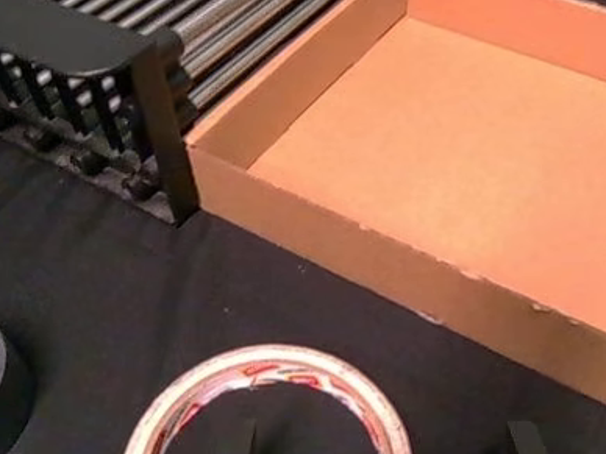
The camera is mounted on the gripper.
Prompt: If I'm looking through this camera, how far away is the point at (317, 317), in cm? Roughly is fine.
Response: 24

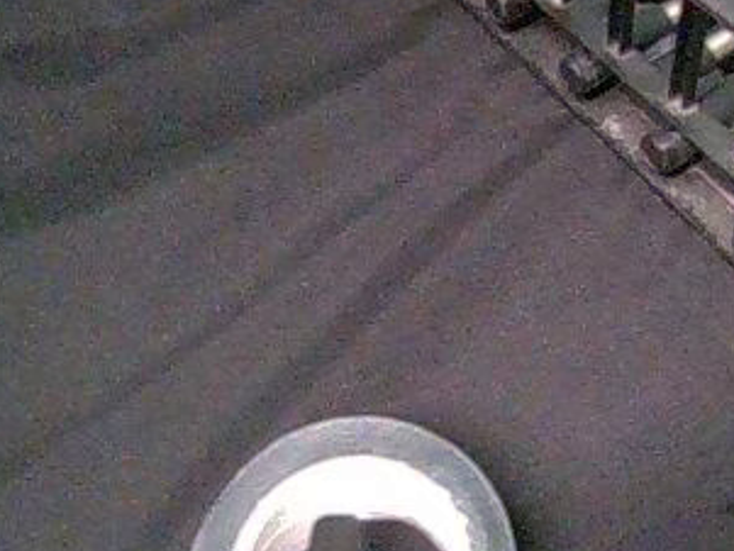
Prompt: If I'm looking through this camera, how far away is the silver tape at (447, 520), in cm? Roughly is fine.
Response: 18

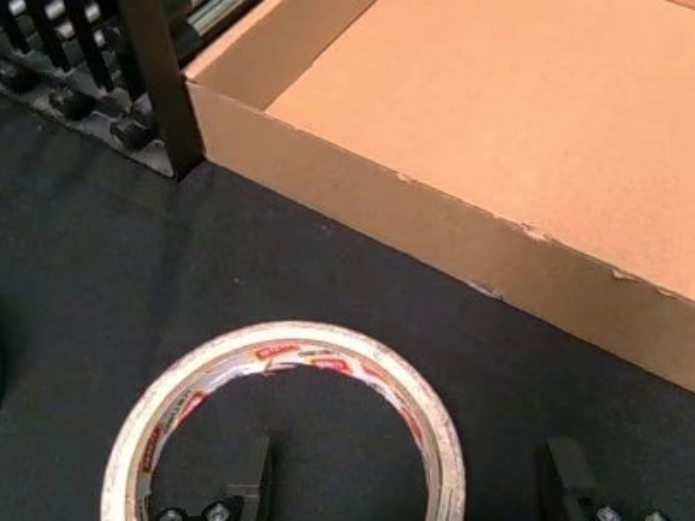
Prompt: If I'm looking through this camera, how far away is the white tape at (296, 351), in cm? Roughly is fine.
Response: 21

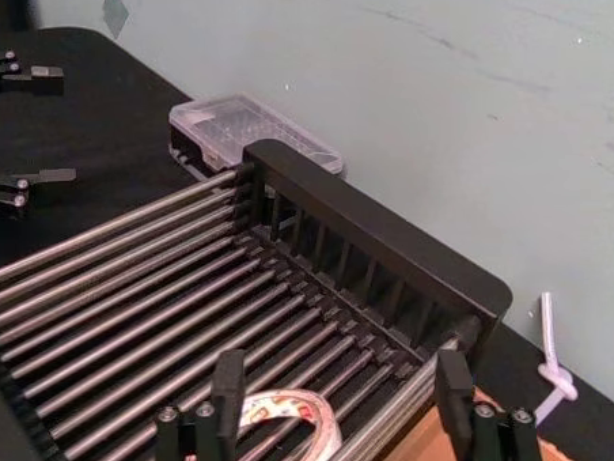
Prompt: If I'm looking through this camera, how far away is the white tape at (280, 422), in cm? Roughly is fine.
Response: 31

